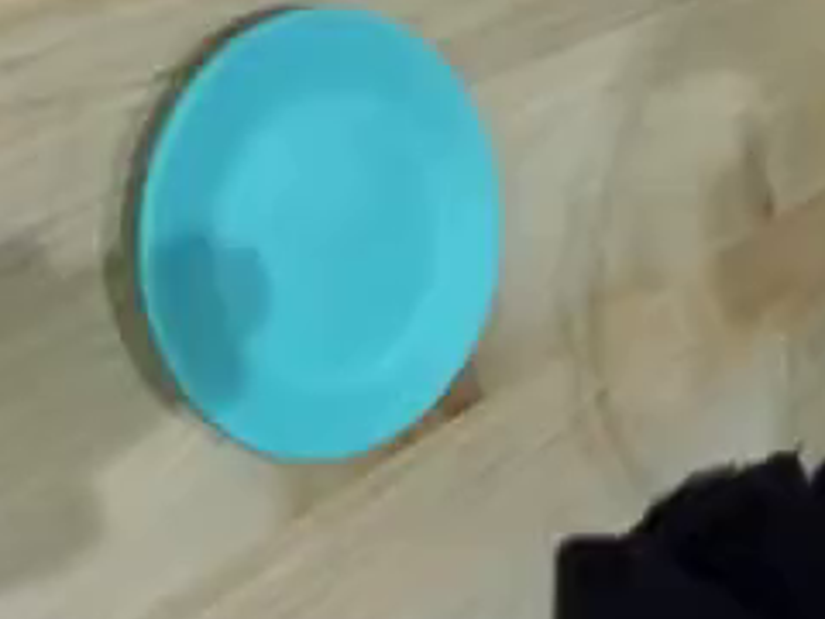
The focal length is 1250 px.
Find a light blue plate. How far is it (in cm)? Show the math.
Position in the image: (321, 190)
Edges: (317, 12), (317, 459)
Apparent size = 459 − 12 = 447 px
Real size ≈ 11.3 cm
Depth = focal length × real size / apparent size = 1250 × 11.3 / 447 = 31.6 cm
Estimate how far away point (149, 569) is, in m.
0.309
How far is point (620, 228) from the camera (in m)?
0.418
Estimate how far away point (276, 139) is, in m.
0.308
